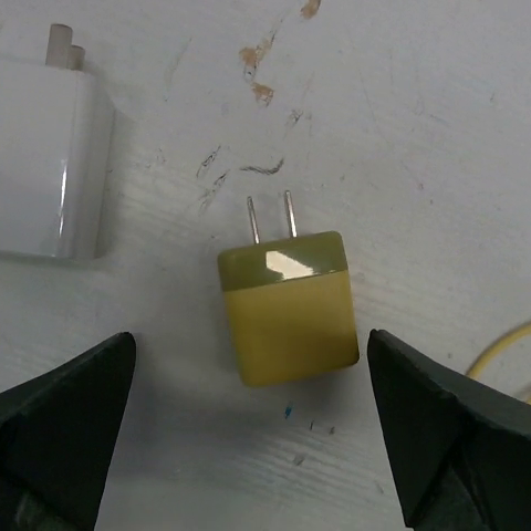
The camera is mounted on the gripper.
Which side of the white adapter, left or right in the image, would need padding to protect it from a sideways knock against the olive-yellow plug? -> right
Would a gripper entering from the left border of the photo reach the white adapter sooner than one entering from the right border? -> yes
